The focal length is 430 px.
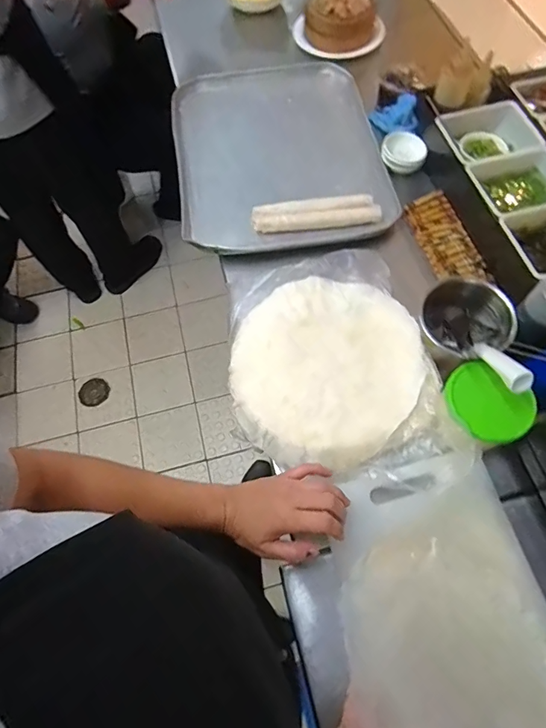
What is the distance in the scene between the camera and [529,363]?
519mm

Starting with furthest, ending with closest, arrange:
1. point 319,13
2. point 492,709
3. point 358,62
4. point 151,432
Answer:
1. point 151,432
2. point 358,62
3. point 319,13
4. point 492,709

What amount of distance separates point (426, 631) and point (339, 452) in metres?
0.210

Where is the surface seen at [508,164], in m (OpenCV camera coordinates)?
(0.365, -0.310, 0.667)

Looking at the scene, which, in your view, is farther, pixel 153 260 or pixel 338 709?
pixel 153 260

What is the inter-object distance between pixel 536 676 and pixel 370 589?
178 millimetres

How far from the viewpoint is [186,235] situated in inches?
27.47

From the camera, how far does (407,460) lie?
1.760ft

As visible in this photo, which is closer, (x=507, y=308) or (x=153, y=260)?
(x=507, y=308)

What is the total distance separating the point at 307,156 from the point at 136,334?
1.025 m

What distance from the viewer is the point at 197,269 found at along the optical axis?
164.6 cm

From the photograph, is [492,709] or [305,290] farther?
[305,290]

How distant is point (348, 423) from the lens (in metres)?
0.549

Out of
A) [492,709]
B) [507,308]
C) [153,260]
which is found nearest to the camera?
[492,709]

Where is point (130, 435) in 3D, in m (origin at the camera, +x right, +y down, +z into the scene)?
(-0.475, 0.238, 1.434)

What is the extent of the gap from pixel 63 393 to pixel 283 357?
1191 millimetres

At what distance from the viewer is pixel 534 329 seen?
545 mm

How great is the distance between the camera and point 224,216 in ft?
2.396

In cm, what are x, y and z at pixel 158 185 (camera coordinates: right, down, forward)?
(-46.2, -72.0, 173.1)

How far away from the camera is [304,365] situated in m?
0.572

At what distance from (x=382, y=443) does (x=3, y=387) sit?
4.793 ft

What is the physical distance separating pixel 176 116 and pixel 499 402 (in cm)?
75.6

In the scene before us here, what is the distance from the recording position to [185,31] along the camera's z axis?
1.585 meters
